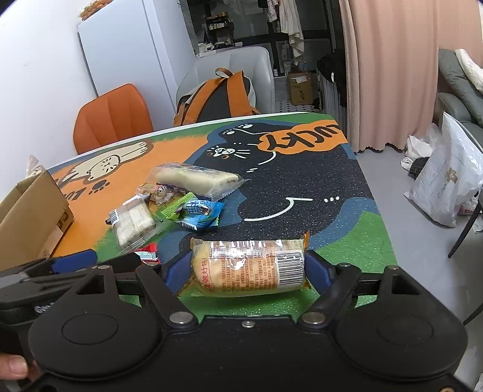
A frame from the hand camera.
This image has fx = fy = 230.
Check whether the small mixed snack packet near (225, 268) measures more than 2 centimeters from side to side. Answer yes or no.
Yes.

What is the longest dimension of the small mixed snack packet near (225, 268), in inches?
2.6 inches.

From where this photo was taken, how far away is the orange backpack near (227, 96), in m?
0.743 meters.

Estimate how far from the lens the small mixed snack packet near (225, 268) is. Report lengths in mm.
123 millimeters.

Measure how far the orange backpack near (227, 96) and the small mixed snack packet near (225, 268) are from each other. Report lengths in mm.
743 millimeters.

